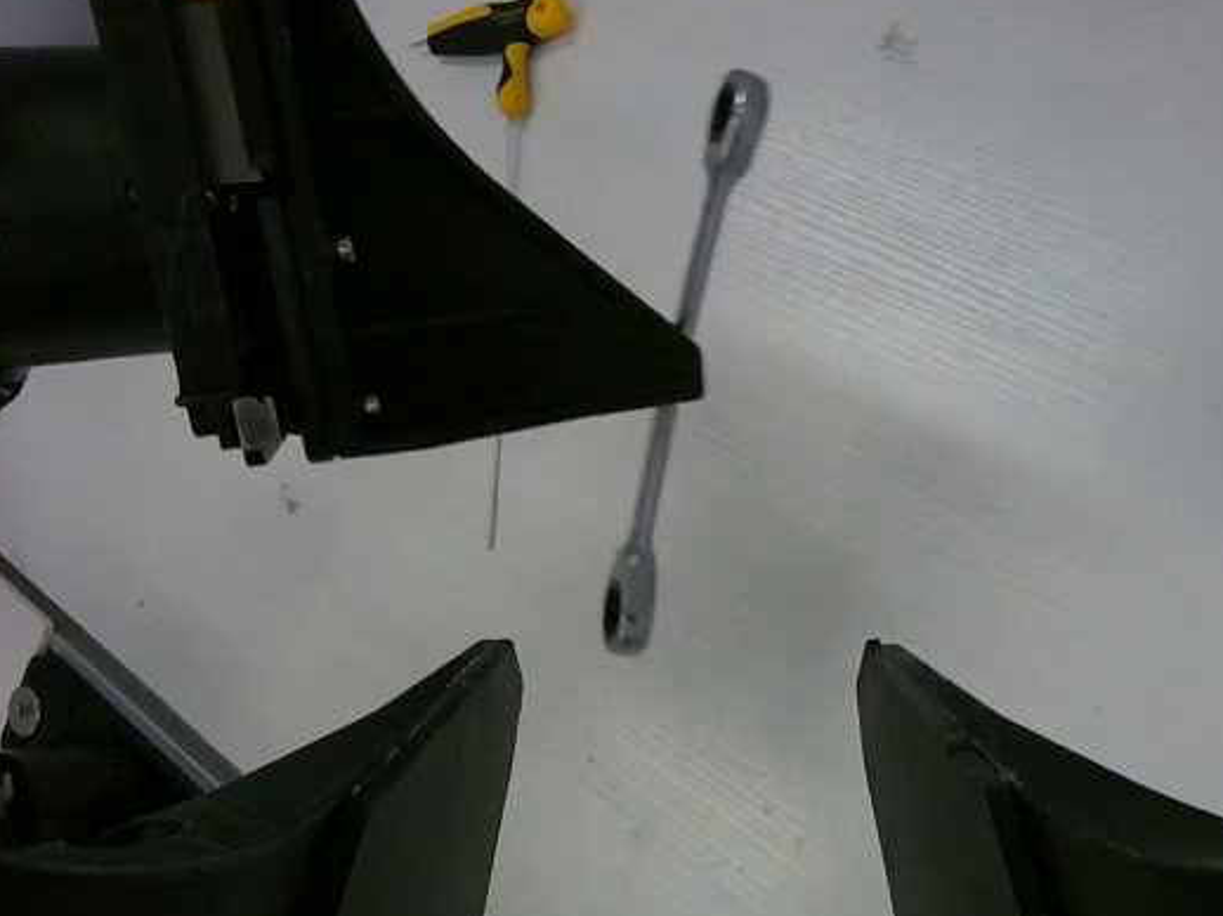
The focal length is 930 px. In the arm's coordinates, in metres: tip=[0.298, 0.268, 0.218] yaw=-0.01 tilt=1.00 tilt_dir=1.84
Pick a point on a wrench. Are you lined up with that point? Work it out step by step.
Wrench: at (700, 263)
Going straight down, the gripper lands at: (924, 633)
Offset right in the image: about -0.088 m
Offset up in the image: about 0.153 m
Image right, in the arm's axes = (cos(yaw), sin(yaw)) = (cos(-0.01), sin(-0.01)) = (1.000, -0.010)
Image up, in the arm's axes = (-sin(yaw), cos(yaw)) = (0.010, 1.000)
Move = offset right * image right + offset up * image up = -0.088 * (1.000, -0.010) + 0.153 * (0.010, 1.000) = (-0.086, 0.154) m
New position = tip + move = (0.298, 0.268) + (-0.086, 0.154) = (0.212, 0.422) m
Length of the move = sqrt((-0.086)^2 + 0.154^2) = 0.176 m
Lined up (within 0.02 m)? 0.176 >= 0.02, so no
